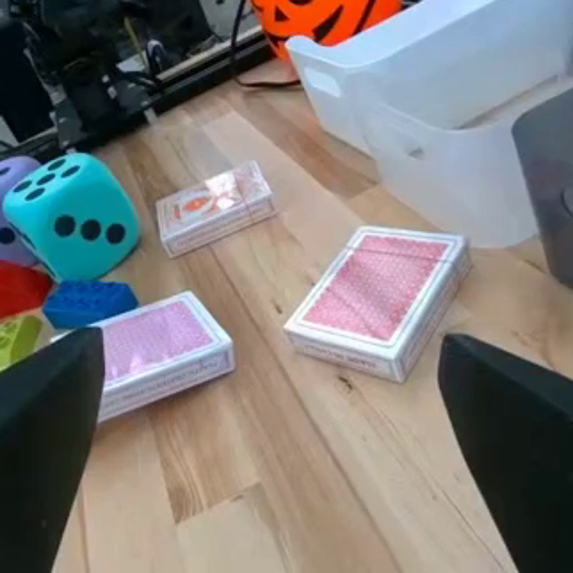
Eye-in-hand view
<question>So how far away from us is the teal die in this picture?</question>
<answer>43.5 cm.</answer>
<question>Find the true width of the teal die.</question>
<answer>8.2 cm.</answer>
